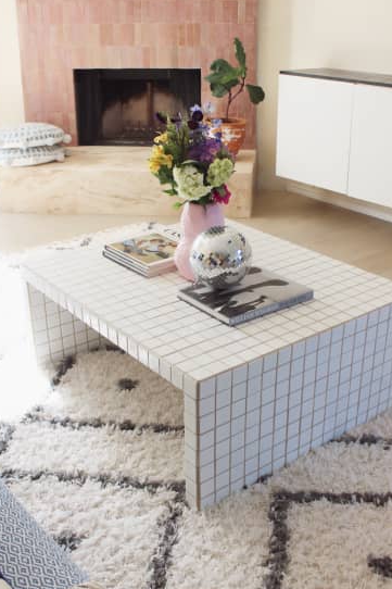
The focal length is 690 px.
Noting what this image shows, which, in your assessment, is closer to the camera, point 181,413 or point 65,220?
point 181,413

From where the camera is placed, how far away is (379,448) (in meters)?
1.89

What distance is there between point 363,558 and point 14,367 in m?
1.28

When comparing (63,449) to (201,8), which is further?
(201,8)

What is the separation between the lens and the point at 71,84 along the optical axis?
440 centimetres

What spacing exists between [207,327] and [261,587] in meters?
0.61

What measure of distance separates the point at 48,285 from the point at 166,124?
1.91ft

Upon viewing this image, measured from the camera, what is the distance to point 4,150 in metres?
4.00

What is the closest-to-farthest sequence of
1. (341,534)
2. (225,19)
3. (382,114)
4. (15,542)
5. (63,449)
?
1. (15,542)
2. (341,534)
3. (63,449)
4. (382,114)
5. (225,19)

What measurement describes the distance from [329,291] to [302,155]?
6.66ft

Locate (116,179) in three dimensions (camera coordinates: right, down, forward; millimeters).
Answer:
(-449, -650, 3920)

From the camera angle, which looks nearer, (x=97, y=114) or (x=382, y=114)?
(x=382, y=114)

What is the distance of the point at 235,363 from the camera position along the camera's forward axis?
159 centimetres

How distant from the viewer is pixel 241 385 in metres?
1.61

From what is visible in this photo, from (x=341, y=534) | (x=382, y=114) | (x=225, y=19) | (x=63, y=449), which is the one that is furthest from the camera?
(x=225, y=19)

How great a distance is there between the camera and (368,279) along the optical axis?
206cm

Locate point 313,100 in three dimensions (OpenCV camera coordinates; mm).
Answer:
(630, -1042, 3657)

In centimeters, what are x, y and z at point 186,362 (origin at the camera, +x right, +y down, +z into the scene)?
(-2, 15, 160)

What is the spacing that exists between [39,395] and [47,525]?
23.0 inches

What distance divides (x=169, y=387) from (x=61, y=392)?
333 mm

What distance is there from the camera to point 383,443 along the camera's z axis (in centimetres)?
191

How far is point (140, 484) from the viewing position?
5.81 feet

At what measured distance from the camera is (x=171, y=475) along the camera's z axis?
1798 millimetres
